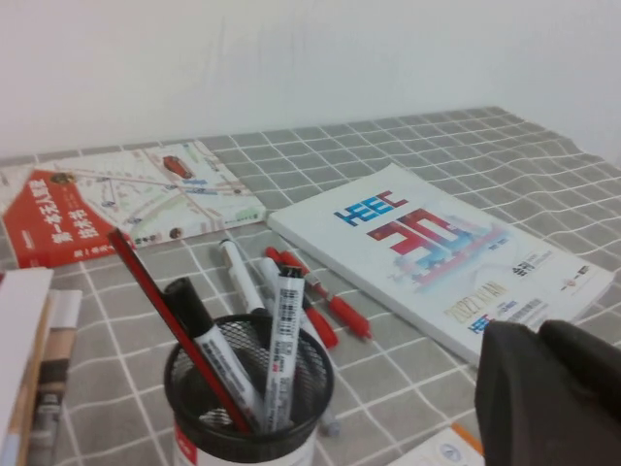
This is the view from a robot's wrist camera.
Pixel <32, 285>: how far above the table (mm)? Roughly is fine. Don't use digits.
Nineteen millimetres.
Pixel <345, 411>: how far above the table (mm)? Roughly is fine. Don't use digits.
Zero millimetres.
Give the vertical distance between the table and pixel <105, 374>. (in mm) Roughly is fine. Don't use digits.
Zero millimetres.
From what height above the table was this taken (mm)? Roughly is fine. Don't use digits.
Three hundred twenty-nine millimetres.
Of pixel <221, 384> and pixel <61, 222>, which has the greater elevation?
Pixel <221, 384>.
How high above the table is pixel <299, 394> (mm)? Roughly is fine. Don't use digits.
Seventy-two millimetres.
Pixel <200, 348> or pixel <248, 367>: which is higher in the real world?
Pixel <200, 348>.
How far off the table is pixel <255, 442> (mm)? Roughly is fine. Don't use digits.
Ninety millimetres.
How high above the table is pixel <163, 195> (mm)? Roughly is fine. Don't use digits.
Sixteen millimetres.
